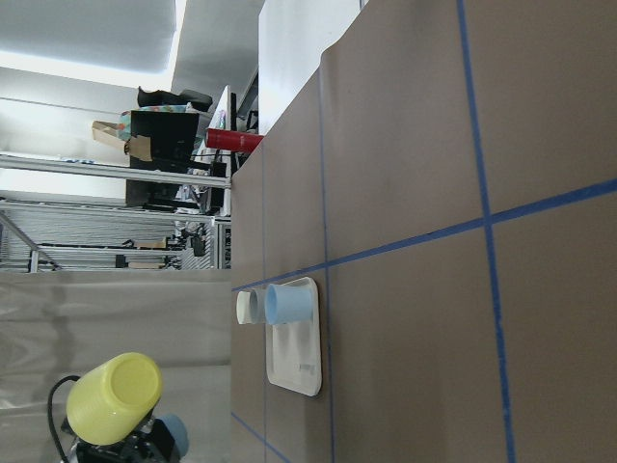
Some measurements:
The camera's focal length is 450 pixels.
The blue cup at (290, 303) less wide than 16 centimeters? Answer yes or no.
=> Yes.
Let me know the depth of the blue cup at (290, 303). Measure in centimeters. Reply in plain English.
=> Judging by eye, the blue cup at (290, 303) is 81.1 centimeters from the camera.
